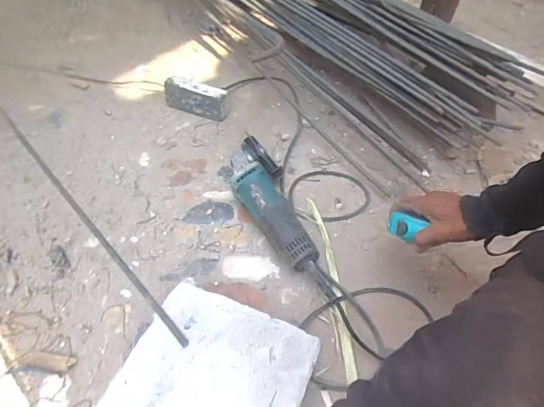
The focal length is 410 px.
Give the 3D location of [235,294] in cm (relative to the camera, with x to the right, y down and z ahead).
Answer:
(-5.6, 14.2, 63.1)

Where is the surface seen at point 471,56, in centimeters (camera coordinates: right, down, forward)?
(39.7, -29.3, 81.0)

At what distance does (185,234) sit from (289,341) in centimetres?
29.1

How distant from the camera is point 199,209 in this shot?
0.73 m

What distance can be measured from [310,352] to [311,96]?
23.44 inches

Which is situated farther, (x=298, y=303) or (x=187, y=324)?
(x=298, y=303)

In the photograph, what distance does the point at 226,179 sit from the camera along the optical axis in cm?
77.5

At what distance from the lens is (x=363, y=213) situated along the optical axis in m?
0.73

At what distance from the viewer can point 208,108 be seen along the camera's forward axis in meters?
0.85

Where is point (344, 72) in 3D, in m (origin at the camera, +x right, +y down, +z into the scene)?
(0.168, -0.303, 0.939)

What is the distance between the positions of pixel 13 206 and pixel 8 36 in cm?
54.2

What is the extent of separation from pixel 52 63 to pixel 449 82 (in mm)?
951

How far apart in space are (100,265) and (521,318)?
22.87 inches

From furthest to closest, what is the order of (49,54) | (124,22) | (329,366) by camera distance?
(124,22), (49,54), (329,366)

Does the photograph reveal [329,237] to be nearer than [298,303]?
No

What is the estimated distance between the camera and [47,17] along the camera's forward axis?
1062 mm

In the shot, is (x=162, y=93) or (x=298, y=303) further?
(x=162, y=93)

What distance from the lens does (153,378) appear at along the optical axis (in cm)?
44.9

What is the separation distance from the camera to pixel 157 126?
85.3cm

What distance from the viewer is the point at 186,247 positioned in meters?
0.68

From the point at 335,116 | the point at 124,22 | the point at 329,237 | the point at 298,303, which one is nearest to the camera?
the point at 298,303

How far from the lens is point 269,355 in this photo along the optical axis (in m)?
0.47

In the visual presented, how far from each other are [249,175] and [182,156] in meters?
0.18
